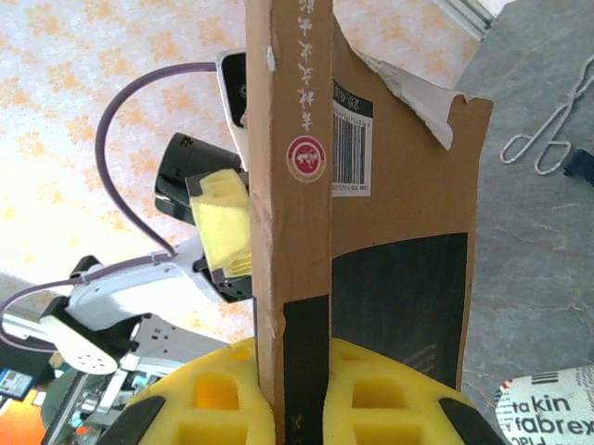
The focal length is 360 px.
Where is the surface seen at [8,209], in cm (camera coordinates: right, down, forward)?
(-57.2, -1.9, 70.4)

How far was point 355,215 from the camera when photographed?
11.8 cm

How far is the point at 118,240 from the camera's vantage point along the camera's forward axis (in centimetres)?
75.9

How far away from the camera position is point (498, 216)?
0.487m

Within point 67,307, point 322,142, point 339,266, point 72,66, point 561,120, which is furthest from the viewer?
point 72,66

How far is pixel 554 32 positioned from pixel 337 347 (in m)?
0.684

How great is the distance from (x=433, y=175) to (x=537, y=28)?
64.4 cm

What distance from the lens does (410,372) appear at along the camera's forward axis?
0.073 metres

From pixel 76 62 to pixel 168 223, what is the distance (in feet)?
1.125

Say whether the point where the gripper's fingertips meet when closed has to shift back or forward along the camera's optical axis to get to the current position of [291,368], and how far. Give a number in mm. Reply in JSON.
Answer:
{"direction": "back", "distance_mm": 27}

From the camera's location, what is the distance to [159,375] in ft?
1.555

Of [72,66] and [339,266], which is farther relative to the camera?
[72,66]

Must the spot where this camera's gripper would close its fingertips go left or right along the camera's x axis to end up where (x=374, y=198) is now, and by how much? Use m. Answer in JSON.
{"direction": "right", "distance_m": 0.024}

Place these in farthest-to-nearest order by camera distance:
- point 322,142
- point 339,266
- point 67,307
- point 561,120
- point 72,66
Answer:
1. point 72,66
2. point 561,120
3. point 67,307
4. point 339,266
5. point 322,142

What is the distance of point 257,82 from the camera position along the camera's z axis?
0.208 feet

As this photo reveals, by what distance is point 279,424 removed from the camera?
6.5 centimetres

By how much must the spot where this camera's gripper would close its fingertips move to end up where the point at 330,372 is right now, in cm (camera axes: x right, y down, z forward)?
(0.6, -0.5, -2.1)

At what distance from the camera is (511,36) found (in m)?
0.646

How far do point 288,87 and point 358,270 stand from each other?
73 mm

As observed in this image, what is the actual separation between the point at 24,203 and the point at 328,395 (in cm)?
84.5

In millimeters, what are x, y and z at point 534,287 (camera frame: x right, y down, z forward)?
(259, 76, 398)

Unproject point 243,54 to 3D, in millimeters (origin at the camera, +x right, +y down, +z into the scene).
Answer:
(-33, -95, 207)

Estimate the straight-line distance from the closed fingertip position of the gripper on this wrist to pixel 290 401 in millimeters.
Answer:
27

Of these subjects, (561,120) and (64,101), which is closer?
(561,120)

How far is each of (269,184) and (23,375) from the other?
3.613ft

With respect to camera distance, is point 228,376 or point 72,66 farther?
point 72,66

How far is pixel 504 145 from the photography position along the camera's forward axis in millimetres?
538
